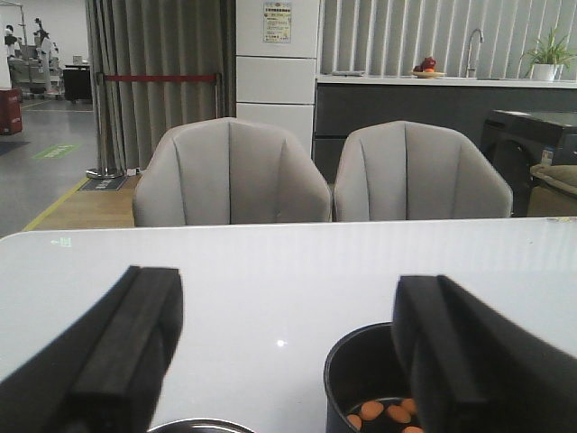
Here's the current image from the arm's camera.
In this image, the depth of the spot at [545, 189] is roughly 1.807 m.
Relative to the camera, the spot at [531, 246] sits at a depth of 0.847 m.
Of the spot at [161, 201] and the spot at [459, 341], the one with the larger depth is the spot at [161, 201].
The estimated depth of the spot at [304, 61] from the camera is 3.174 m.
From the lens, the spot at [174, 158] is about 1.105 m away.
